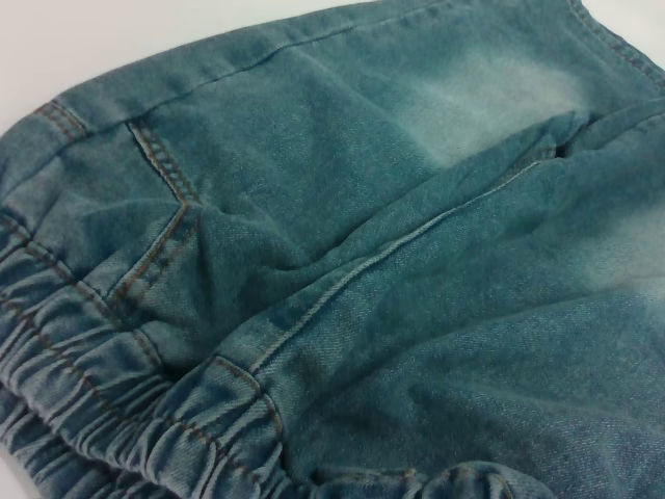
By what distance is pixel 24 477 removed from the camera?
206 mm

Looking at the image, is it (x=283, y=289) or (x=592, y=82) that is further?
(x=592, y=82)

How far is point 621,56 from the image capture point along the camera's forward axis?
0.484m

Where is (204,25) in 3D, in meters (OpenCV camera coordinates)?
(-0.070, -0.131, 0.368)

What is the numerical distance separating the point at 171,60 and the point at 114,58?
3.2 cm

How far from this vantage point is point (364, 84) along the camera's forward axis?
1.205 ft

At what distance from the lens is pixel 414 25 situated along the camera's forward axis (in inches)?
16.52

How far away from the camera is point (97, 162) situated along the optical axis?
281mm

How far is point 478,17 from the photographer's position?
453 millimetres

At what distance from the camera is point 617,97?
1.466ft

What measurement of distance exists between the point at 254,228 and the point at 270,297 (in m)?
0.034

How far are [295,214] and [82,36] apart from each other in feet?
0.503

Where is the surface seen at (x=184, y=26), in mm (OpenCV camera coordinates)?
(-80, -128, 362)

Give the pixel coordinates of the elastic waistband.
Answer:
(125, 437)

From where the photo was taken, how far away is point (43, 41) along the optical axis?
32.4 cm

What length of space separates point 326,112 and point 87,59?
0.408 ft

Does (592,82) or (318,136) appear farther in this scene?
(592,82)

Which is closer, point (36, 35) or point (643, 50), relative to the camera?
point (36, 35)
